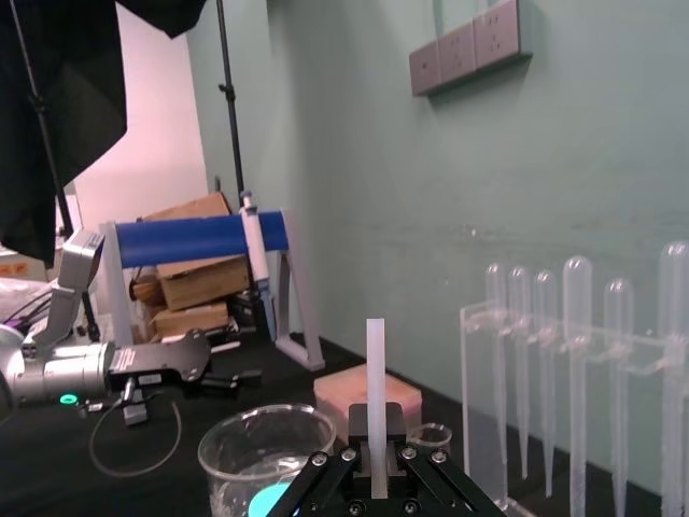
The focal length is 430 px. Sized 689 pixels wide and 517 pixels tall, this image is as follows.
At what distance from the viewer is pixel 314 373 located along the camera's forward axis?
27.24 inches

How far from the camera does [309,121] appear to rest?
1.354 meters

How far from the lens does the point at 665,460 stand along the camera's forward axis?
0.226 metres

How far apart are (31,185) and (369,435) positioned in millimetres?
1348

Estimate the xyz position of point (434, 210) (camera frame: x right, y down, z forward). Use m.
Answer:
(0.188, -0.121, 0.934)

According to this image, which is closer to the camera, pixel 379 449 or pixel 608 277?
pixel 379 449

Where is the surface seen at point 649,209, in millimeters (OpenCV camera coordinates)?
(410, -76, 573)

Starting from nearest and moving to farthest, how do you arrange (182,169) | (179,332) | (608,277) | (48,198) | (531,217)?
(608,277)
(531,217)
(48,198)
(179,332)
(182,169)

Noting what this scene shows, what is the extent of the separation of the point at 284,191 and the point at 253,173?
1.090 ft

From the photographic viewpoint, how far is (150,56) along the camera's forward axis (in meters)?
2.447

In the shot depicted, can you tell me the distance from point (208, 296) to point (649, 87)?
1.746 meters

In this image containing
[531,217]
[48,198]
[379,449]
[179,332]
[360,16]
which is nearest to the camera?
[379,449]

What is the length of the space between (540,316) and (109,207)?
2.658 meters

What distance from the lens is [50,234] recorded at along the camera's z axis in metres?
1.241

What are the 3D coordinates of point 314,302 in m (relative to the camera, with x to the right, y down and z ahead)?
(-0.122, 0.133, 1.536)

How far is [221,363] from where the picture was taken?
77.1 centimetres

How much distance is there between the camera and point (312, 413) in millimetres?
324

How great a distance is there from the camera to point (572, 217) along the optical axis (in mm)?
669

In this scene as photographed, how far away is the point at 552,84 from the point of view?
0.661 m

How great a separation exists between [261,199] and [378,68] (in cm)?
94.8

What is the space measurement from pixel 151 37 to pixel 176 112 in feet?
1.416

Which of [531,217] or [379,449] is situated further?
[531,217]

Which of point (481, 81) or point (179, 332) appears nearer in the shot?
point (481, 81)
